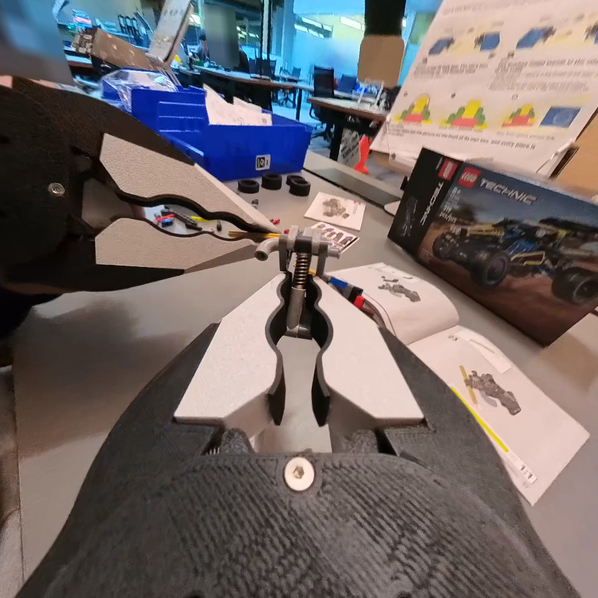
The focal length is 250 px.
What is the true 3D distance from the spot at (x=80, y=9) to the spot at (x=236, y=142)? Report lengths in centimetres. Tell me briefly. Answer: Best guess: 614cm.
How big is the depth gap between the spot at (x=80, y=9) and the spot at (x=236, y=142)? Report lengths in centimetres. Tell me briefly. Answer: By about 330cm.
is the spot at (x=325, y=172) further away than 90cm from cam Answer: nope
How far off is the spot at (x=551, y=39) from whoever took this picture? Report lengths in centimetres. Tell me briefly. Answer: Roughly 34cm from the viewpoint.
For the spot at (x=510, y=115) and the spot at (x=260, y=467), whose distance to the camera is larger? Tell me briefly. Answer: The spot at (x=510, y=115), by depth.
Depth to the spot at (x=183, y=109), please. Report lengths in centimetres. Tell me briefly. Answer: The camera is 58cm from the spot at (x=183, y=109).
